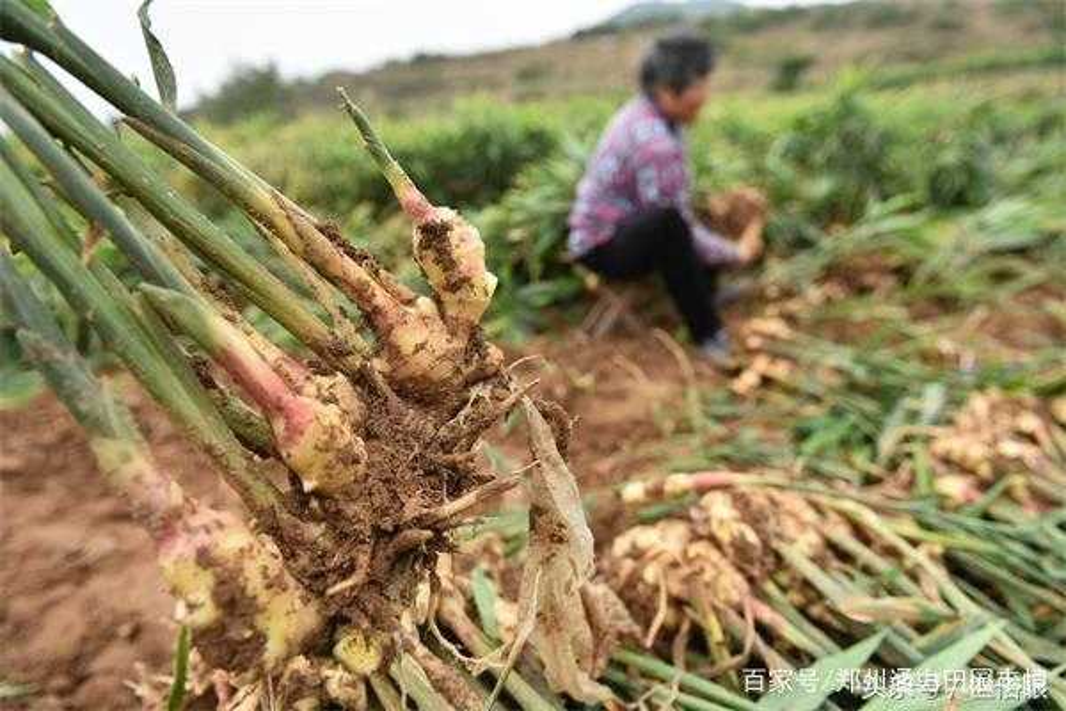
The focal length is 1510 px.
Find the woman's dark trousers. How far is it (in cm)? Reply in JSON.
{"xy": [663, 258], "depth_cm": 465.9}
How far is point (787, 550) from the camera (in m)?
3.247
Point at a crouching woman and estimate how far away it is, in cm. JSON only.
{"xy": [658, 194], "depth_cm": 457.9}
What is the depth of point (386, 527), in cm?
268.8
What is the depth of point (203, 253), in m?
2.654
